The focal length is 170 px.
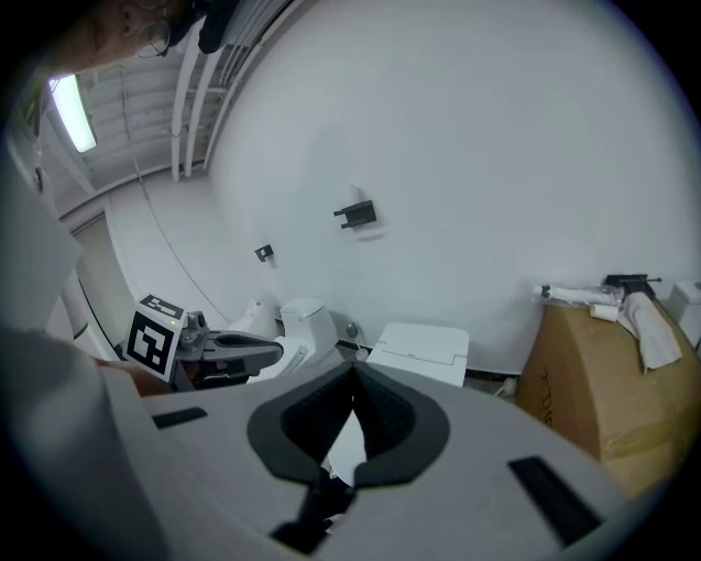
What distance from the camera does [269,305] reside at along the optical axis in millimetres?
1820

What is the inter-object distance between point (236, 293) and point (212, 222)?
111.5 cm

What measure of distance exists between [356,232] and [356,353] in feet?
3.146

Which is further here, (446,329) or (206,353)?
(446,329)

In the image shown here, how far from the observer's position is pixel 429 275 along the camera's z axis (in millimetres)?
741

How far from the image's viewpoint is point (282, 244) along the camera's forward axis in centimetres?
133.7

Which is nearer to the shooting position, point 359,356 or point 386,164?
point 386,164

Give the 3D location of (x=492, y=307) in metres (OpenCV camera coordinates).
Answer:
(0.647, 0.122, 0.612)

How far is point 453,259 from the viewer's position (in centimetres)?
64.2

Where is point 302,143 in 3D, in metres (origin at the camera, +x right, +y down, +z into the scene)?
(-0.284, -0.794, 0.788)

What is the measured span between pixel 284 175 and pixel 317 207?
0.371m

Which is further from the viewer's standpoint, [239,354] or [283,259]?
[283,259]

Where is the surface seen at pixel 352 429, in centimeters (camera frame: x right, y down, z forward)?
(0.4, 49.9, 44.3)

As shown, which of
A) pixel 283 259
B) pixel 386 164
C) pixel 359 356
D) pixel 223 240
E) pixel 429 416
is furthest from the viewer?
pixel 223 240

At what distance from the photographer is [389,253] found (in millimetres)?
821

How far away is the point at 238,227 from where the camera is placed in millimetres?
1791

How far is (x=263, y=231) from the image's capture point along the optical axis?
144.5 centimetres

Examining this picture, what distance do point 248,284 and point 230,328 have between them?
87.5 centimetres

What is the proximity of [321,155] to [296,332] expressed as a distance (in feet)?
3.737

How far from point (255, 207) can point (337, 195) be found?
0.984 metres

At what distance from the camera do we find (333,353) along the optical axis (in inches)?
48.89

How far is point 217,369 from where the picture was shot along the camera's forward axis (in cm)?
15.8

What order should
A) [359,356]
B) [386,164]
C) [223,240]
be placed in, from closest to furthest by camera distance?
[386,164], [359,356], [223,240]
